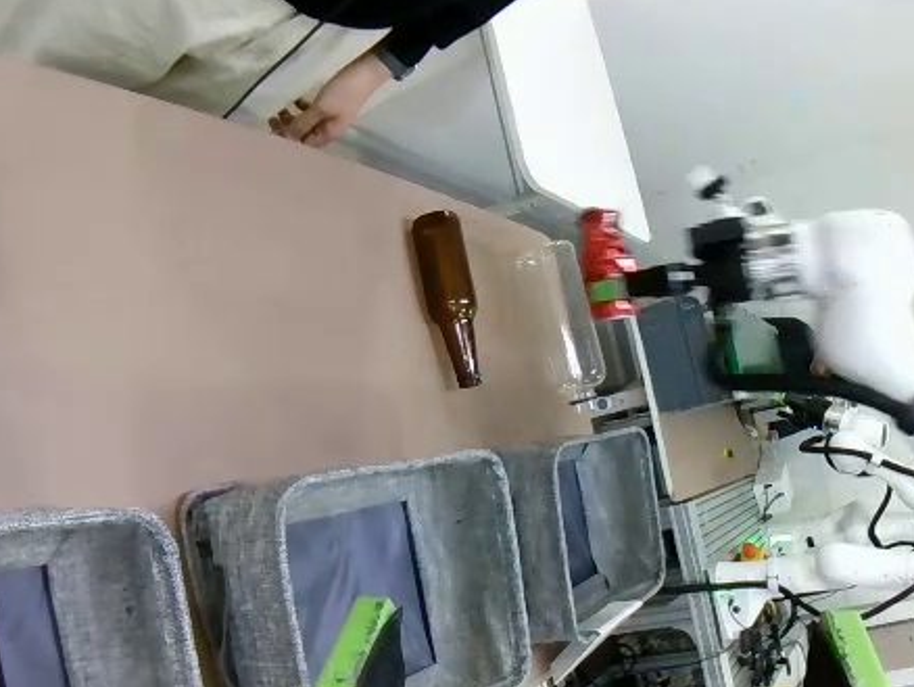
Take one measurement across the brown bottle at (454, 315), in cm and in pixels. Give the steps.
Actual size ≈ 19.7 cm
Edges: (433, 214), (469, 388)
Size in the image = √((469 - 433)² + (388 - 214)²) = 178 px
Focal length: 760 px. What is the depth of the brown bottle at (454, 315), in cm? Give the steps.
Distance = focal length · actual size / size in the image = 760 · 19.7 / 178 = 84.1 cm
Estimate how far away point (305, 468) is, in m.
0.617
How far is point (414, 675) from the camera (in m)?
0.661
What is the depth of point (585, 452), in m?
1.029
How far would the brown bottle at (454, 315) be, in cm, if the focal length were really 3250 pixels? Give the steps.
Distance = focal length · actual size / size in the image = 3250 · 19.7 / 178 = 359.7 cm
